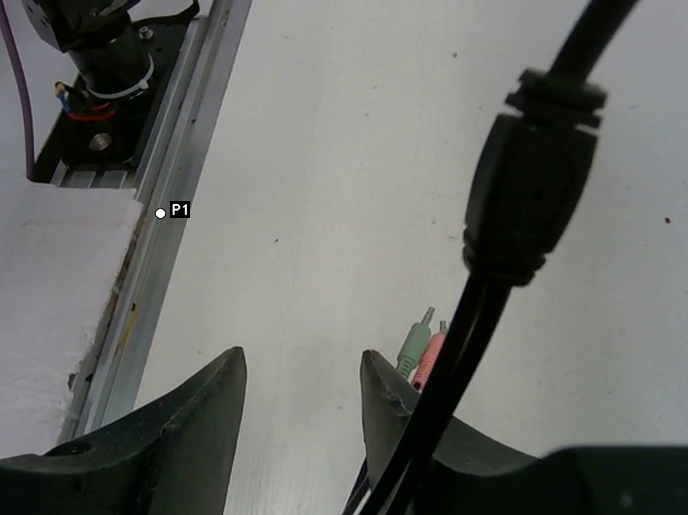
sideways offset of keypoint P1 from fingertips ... 12.7 centimetres left
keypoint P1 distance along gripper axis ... 22.9 centimetres
